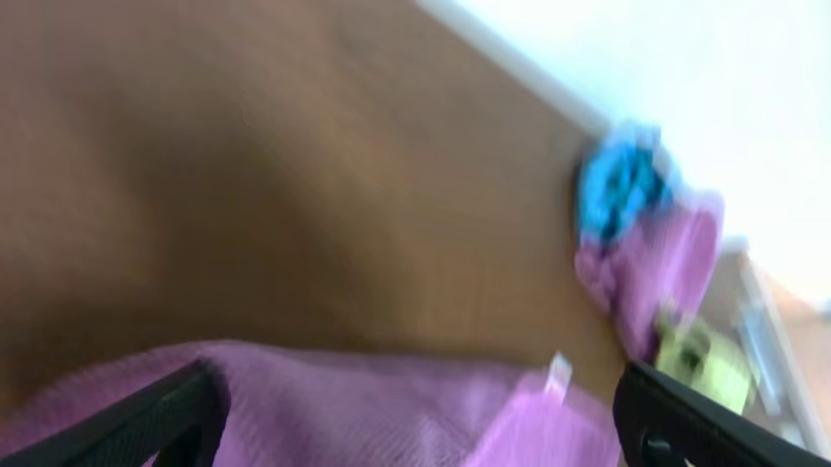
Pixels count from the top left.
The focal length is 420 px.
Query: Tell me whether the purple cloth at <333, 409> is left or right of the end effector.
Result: left
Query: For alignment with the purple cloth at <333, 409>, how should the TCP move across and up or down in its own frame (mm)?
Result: 35 mm to the left, 73 mm down
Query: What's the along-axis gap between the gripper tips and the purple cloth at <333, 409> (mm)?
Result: around 57 mm
